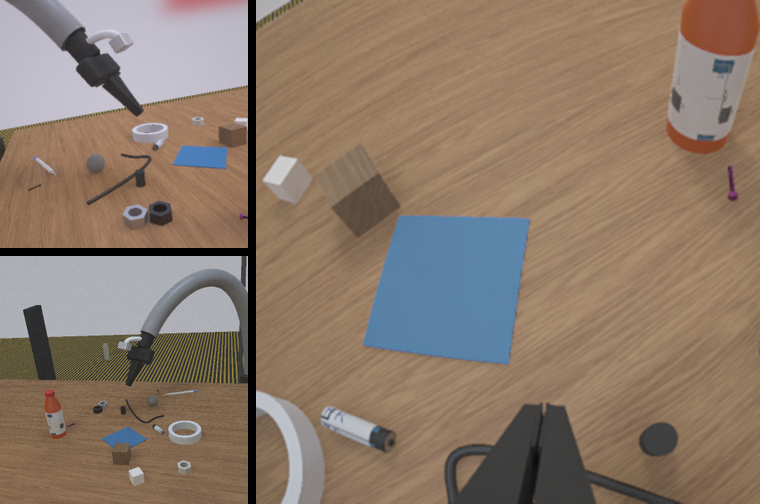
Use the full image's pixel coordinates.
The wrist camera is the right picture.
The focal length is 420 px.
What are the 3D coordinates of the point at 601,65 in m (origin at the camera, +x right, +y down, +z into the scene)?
(0.084, -0.179, 0.361)

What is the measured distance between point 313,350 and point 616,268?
0.721 feet

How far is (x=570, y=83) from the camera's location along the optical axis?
1.161 feet

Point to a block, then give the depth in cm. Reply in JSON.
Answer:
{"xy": [357, 191], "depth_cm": 28.2}

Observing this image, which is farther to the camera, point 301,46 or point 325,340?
point 301,46

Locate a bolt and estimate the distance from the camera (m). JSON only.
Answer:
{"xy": [732, 192], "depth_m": 0.259}

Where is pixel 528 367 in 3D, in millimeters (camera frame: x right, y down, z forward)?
(11, 68, 240)

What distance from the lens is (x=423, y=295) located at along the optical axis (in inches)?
10.80

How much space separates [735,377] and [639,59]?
0.30 metres

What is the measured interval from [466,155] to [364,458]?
236 millimetres

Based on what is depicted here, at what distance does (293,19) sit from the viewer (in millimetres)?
598

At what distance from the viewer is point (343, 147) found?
37.2 cm

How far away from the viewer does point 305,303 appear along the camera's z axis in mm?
295

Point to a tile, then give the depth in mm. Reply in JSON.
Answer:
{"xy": [450, 287], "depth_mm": 273}

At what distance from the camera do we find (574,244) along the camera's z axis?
27.3cm

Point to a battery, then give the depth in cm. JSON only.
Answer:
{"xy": [358, 428], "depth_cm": 22.7}

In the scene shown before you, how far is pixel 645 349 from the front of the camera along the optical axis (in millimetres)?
230

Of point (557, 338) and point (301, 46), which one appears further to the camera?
point (301, 46)

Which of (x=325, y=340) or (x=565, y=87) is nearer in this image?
(x=325, y=340)

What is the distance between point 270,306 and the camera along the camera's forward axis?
0.987ft

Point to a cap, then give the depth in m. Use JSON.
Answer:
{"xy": [658, 440], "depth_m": 0.179}

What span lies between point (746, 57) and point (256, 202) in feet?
1.43
